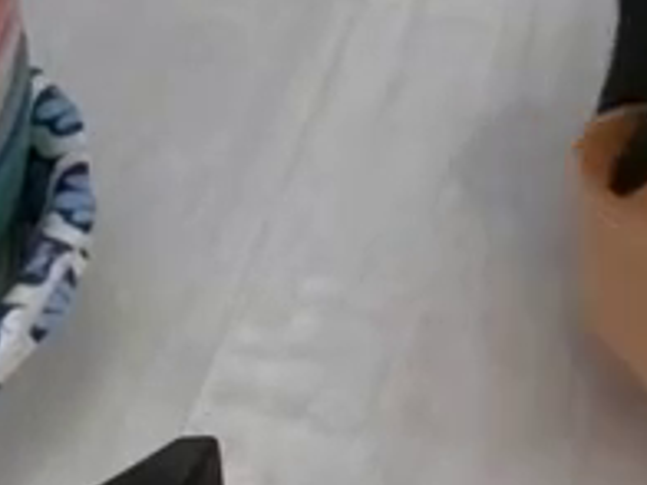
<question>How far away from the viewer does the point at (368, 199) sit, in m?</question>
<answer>Looking through the camera, the point at (368, 199) is about 0.433 m away.</answer>
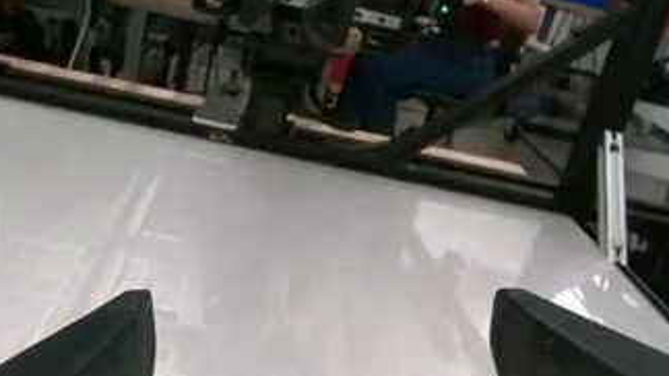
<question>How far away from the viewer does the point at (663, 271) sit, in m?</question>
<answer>Looking through the camera, the point at (663, 271) is about 0.898 m away.</answer>
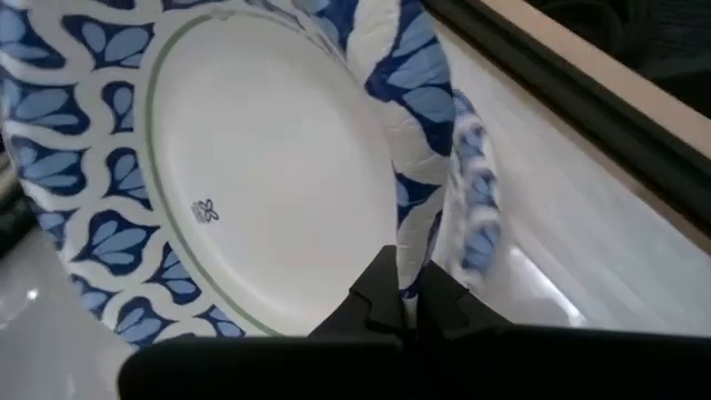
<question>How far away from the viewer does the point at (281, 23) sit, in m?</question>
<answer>Looking through the camera, the point at (281, 23) is about 0.118 m away.</answer>
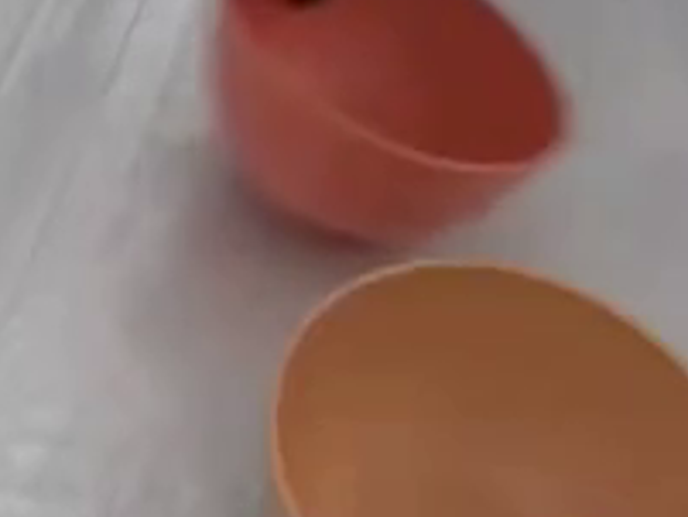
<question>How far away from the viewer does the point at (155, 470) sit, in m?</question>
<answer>Looking through the camera, the point at (155, 470) is about 0.390 m away.</answer>
